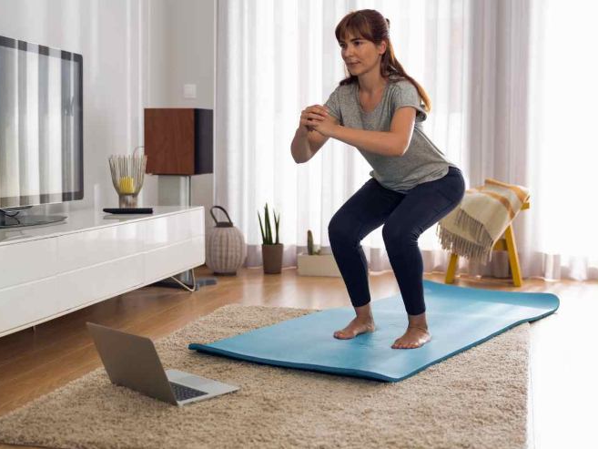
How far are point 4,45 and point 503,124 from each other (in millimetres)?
3072

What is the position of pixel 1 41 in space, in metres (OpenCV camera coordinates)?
(-1.20, -0.74, 3.29)

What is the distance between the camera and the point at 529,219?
5.09 metres

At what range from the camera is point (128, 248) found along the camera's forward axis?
3678mm

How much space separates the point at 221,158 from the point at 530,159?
205 cm

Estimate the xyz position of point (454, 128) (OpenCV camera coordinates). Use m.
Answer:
(0.99, -0.61, 5.18)

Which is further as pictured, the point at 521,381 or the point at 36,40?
the point at 36,40

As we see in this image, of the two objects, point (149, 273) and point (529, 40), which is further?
point (529, 40)

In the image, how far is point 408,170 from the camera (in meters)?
3.09

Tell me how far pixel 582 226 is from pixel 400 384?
2889 millimetres

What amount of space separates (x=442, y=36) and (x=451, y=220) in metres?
1.27

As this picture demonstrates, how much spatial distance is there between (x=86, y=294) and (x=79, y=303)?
0.22 feet

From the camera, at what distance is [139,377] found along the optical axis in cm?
241

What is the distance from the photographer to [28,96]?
347 centimetres

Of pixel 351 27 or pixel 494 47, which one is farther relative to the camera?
pixel 494 47

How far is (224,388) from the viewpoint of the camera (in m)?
2.49

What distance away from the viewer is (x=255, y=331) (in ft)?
10.7

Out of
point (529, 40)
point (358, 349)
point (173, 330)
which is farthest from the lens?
point (529, 40)

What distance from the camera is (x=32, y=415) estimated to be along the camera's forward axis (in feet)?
7.37

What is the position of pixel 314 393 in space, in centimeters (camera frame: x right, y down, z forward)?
(5, 51, 246)

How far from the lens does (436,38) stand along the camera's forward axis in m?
5.16

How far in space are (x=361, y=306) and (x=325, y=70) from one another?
257 cm

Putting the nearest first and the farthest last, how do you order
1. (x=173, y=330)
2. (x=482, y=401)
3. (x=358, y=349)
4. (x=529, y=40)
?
(x=482, y=401)
(x=358, y=349)
(x=173, y=330)
(x=529, y=40)
